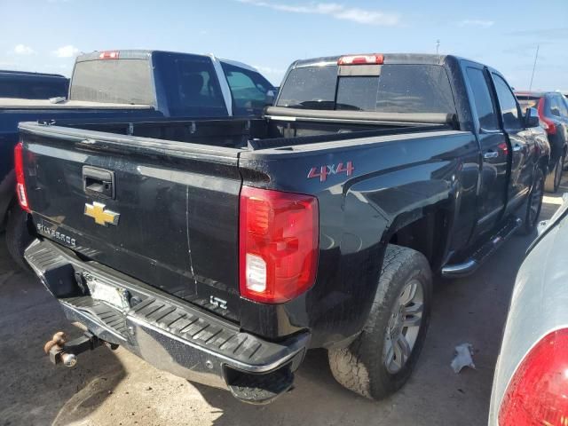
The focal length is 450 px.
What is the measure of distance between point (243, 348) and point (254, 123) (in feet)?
9.52

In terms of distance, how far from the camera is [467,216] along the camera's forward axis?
11.0 ft

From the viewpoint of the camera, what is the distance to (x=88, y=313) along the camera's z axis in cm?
240

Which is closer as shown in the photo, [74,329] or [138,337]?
[138,337]

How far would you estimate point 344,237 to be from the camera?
6.55 feet

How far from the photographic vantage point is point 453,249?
133 inches

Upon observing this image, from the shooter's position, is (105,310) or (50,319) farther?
(50,319)

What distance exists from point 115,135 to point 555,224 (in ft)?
7.26

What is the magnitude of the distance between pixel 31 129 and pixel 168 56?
3026 mm

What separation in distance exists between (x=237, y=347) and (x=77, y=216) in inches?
49.0

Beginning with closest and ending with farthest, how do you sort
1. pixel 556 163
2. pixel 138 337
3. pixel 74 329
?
pixel 138 337 → pixel 74 329 → pixel 556 163

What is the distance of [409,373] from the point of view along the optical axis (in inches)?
113

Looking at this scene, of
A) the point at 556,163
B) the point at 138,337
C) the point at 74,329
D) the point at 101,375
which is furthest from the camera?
the point at 556,163

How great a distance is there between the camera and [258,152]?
1726 millimetres

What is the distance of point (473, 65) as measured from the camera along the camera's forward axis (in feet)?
12.3

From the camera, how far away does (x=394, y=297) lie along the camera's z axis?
2451 mm

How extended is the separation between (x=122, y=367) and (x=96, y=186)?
1.36 m

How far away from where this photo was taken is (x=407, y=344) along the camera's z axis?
112 inches

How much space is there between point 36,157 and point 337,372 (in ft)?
7.05

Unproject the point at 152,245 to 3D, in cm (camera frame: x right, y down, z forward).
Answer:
(-62, 15, 213)

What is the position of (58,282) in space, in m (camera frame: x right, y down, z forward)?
(-1.29, 0.40, 2.56)

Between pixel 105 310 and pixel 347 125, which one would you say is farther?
pixel 347 125

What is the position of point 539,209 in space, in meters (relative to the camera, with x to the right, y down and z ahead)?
(3.55, -0.06, 6.27)
